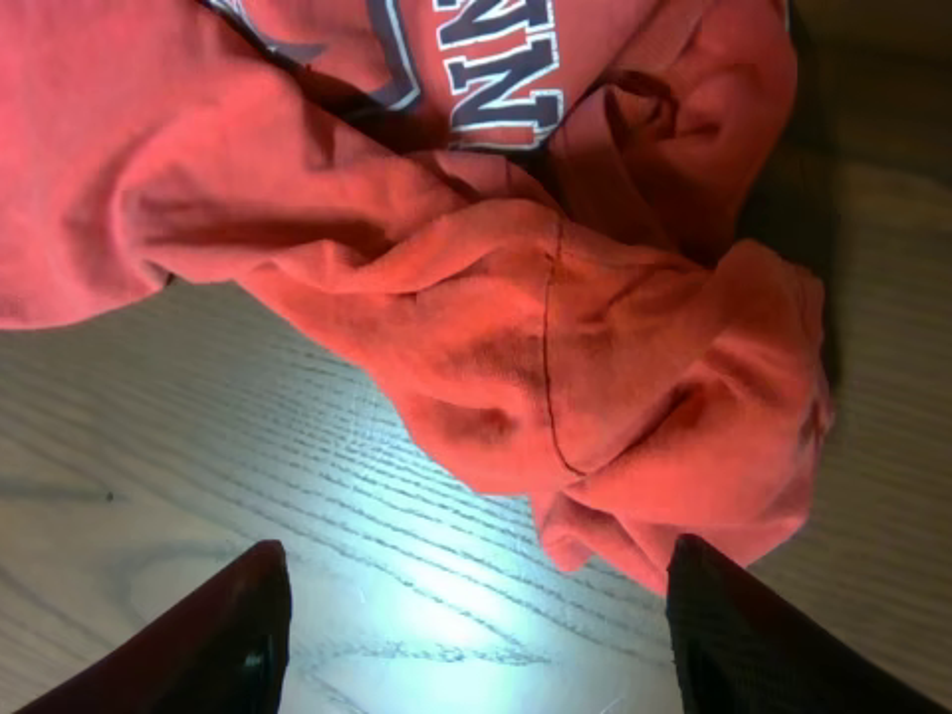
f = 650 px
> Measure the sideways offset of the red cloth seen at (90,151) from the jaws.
Left 13.8 centimeters
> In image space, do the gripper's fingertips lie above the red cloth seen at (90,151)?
No
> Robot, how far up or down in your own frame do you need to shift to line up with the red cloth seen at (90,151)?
Up 4.2 centimeters
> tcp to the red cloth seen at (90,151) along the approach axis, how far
About 16.4 centimeters
